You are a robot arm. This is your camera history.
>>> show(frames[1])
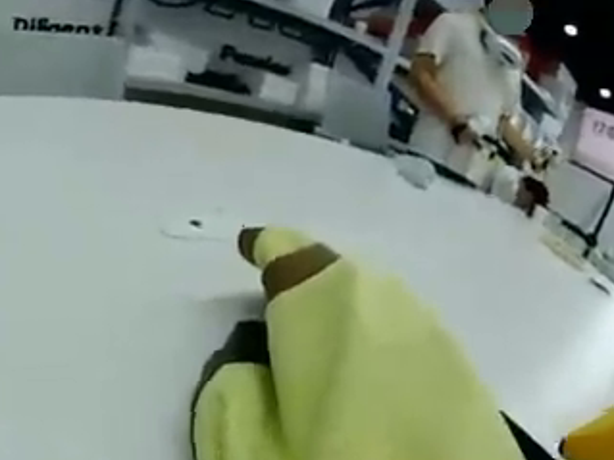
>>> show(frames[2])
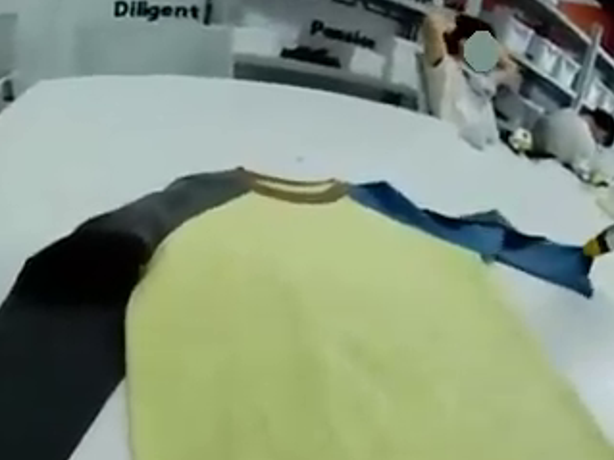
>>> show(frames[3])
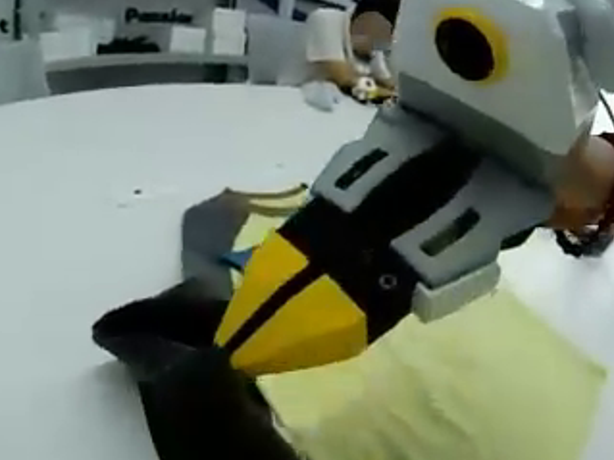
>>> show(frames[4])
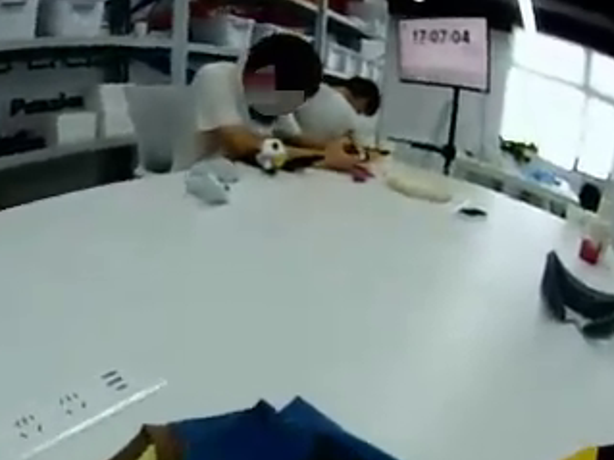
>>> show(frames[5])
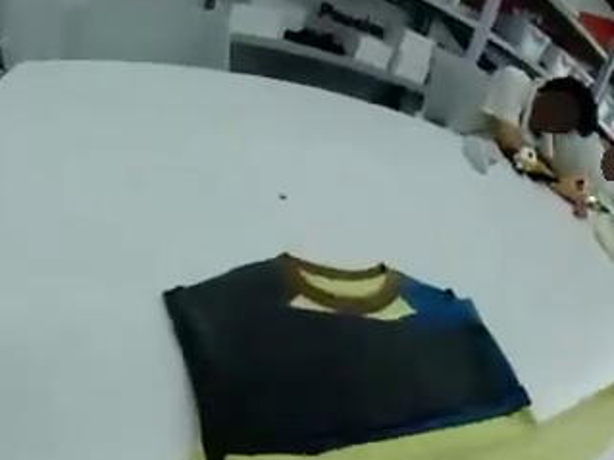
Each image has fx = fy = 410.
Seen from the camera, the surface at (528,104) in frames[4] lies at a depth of 451.6 cm.
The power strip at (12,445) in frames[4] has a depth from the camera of 19.6 cm.
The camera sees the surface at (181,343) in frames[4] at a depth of 34.8 cm.
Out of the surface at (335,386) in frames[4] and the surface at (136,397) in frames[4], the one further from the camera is the surface at (335,386) in frames[4].
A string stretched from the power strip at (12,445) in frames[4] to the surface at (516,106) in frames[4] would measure 561.0 cm.
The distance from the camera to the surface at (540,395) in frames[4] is 35.6 cm.
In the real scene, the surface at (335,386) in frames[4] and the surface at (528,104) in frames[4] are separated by 538.0 cm, point to point.
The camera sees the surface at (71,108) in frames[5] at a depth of 57.2 cm.
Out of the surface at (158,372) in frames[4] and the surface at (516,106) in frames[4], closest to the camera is the surface at (158,372) in frames[4].
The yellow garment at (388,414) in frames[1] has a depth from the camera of 12.6 cm.
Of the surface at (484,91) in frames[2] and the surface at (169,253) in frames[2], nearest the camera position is the surface at (169,253) in frames[2].
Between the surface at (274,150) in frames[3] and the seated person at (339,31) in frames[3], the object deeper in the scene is the seated person at (339,31) in frames[3].
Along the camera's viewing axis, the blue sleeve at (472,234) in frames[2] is 47.8 cm out.
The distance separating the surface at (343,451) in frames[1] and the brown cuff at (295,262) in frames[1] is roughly 9.2 cm.
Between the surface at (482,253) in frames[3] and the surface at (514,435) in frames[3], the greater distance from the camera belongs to the surface at (514,435) in frames[3].
